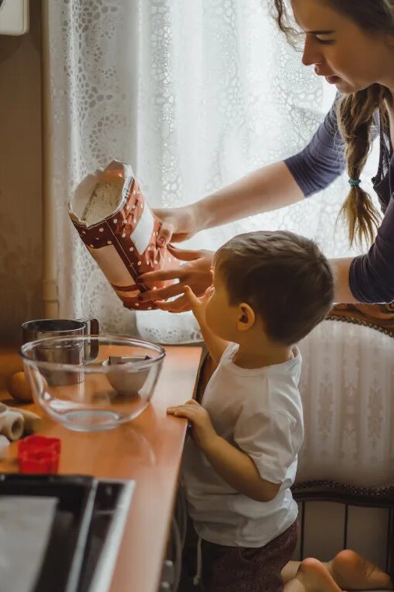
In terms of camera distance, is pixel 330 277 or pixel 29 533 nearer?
pixel 29 533

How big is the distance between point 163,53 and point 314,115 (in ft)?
1.12

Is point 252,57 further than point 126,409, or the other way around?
point 252,57

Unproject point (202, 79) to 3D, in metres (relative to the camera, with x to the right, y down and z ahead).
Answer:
(0.01, -0.46, 1.69)

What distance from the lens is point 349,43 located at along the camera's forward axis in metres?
1.28

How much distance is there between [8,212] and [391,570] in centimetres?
112

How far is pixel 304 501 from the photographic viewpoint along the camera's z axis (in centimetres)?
166

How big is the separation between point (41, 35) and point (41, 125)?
19 centimetres

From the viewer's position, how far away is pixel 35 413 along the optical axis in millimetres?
1223

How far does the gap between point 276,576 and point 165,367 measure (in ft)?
1.42

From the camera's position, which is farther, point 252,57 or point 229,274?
point 252,57

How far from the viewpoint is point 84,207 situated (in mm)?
1383

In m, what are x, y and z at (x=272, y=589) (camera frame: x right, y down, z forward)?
(0.13, 0.49, 1.31)

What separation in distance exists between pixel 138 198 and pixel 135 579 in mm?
724

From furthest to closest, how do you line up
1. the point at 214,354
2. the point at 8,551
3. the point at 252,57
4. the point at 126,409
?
the point at 252,57, the point at 214,354, the point at 126,409, the point at 8,551

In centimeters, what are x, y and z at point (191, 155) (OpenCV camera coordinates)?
(-1, -30, 170)

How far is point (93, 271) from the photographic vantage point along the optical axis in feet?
5.64

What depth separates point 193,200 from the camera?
1.72 metres

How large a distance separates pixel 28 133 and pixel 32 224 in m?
0.20

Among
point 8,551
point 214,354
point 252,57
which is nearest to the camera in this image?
point 8,551

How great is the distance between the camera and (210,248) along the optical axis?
1739 mm

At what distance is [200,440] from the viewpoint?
118 centimetres

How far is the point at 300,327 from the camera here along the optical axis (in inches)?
48.0
